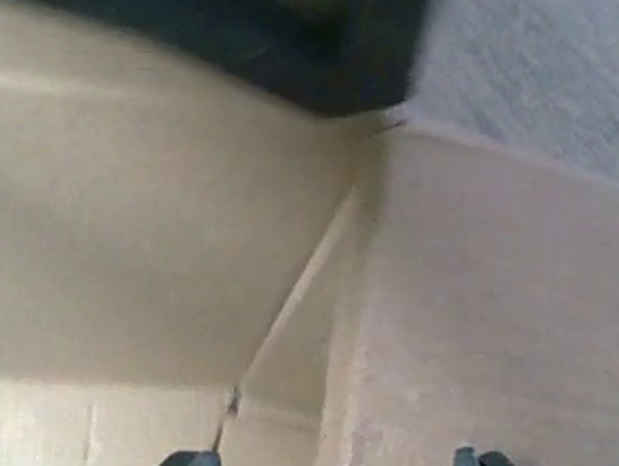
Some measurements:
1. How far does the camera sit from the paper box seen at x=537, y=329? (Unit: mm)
111 mm
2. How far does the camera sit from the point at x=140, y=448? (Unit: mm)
274 mm
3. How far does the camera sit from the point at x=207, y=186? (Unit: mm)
149 mm
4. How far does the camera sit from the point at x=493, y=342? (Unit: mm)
109 mm
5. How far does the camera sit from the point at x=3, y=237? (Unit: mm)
168 mm
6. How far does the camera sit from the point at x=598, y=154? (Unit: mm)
370 mm
